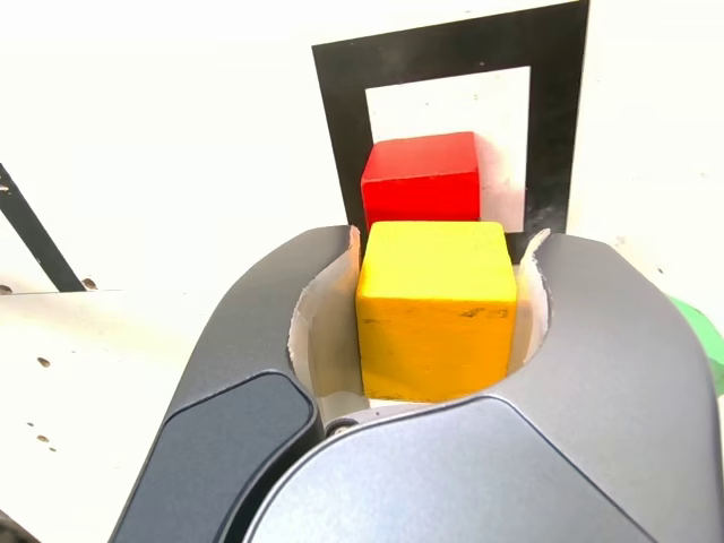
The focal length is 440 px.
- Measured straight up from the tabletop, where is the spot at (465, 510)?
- 15.5 cm
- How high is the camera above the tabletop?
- 18.1 cm
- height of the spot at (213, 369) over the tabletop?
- 13.3 cm
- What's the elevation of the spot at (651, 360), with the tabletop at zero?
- 12.9 cm
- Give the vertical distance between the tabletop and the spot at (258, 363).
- 13.1 cm
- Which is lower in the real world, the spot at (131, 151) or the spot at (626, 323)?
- the spot at (131, 151)
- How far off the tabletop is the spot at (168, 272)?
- 0.0 cm
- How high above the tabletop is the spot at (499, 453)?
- 14.7 cm
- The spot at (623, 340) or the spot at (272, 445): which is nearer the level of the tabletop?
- the spot at (623, 340)
